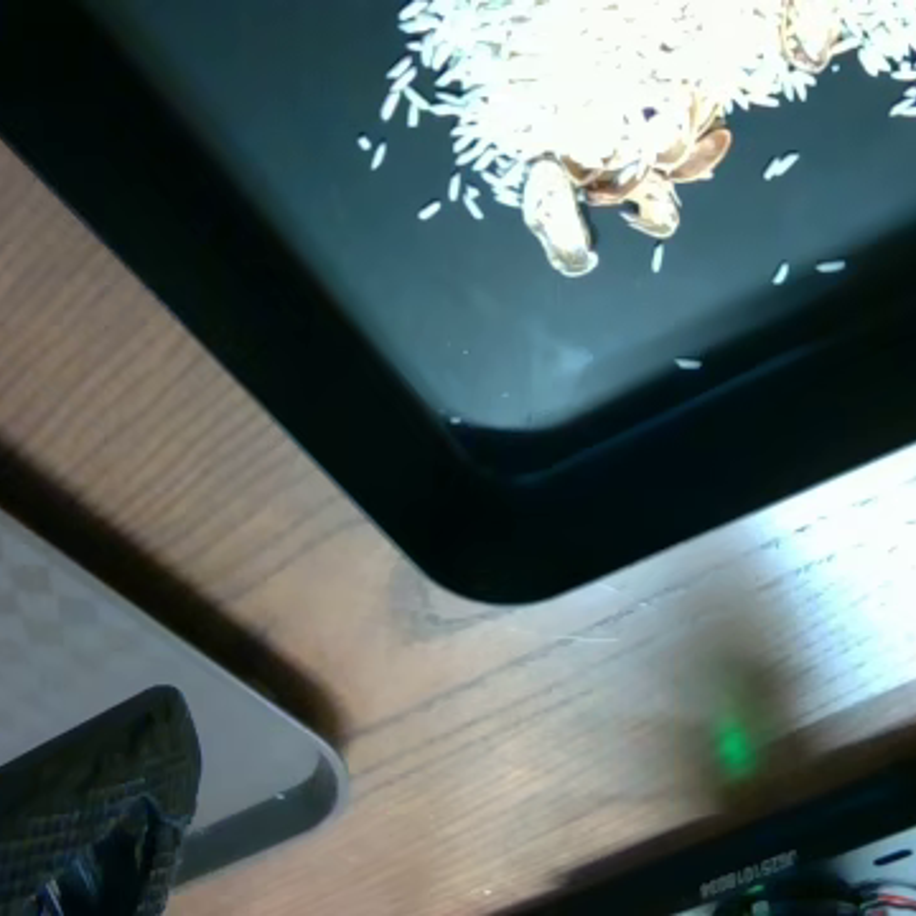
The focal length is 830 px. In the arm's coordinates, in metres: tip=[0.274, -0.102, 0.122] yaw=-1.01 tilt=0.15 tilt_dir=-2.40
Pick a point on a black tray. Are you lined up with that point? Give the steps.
Black tray: at (471, 380)
Spot straight below the gripper: (573, 303)
Gap right in the picture: about -0.027 m
Gap up in the picture: about -0.022 m
Picture right, in the arm's axes = (cos(yaw), sin(yaw)) = (cos(-1.01), sin(-1.01)) = (0.532, -0.847)
Picture up, in the arm's axes = (-sin(yaw), cos(yaw)) = (0.847, 0.532)
Move = gap right * picture right + gap up * picture up = -0.027 * (0.532, -0.847) + (-0.022) * (0.847, 0.532) = (-0.033, 0.011) m
New position = tip + move = (0.274, -0.102) + (-0.033, 0.011) = (0.241, -0.091) m
Length of the move = sqrt((-0.033)^2 + 0.011^2) = 0.035 m
Lined up (within 0.02 m)? 0.035 >= 0.02, so no
